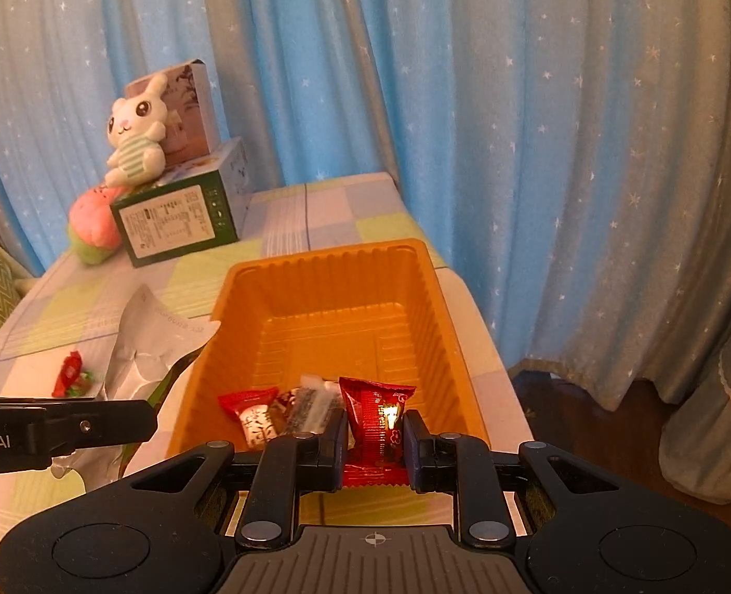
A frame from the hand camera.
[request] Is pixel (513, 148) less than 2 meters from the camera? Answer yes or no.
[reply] yes
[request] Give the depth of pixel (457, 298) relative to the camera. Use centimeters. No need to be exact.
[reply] 44 centimeters
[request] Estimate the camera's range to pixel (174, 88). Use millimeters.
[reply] 564 millimeters
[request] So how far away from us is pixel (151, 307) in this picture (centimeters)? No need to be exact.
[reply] 18 centimeters
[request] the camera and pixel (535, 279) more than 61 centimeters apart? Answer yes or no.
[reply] yes
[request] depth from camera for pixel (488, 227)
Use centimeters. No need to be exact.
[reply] 88 centimeters
